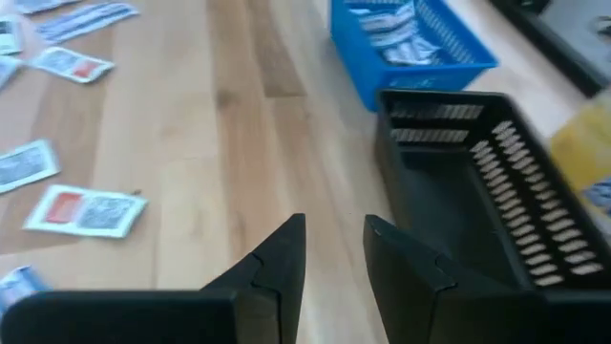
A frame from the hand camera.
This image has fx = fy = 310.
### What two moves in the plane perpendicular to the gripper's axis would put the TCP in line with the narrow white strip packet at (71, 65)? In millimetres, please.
Move 213 millimetres to the left and 50 millimetres up.

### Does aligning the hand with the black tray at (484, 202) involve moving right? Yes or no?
Yes

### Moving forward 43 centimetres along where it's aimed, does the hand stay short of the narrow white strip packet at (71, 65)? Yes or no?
No

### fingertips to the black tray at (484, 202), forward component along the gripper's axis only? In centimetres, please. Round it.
Around 12 centimetres forward.

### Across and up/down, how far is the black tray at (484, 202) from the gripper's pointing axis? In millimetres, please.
The in-plane displacement from the gripper axis to the black tray at (484, 202) amounts to 127 millimetres to the right and 49 millimetres down.

